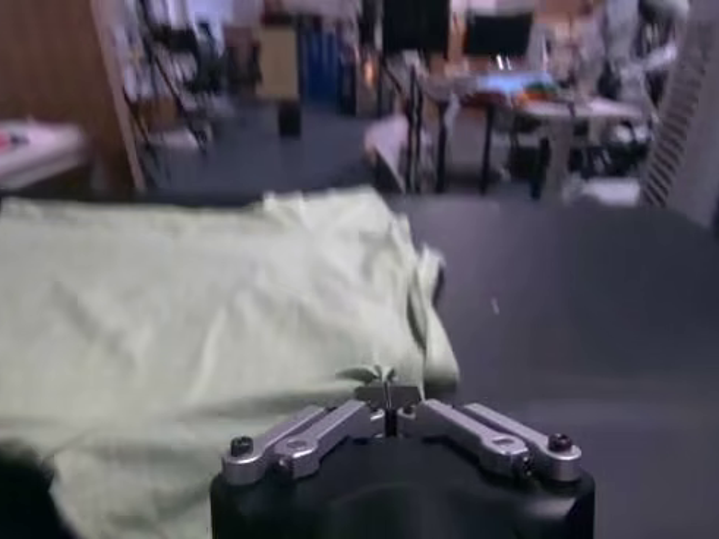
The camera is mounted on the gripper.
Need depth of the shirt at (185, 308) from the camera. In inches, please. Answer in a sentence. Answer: That's 16 inches.
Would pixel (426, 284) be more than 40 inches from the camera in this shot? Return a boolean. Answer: False
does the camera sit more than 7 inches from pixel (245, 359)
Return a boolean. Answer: True
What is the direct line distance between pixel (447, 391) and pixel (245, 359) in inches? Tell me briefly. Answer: Roughly 6 inches in a straight line.
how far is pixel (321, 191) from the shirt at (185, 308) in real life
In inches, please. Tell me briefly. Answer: Around 123 inches.
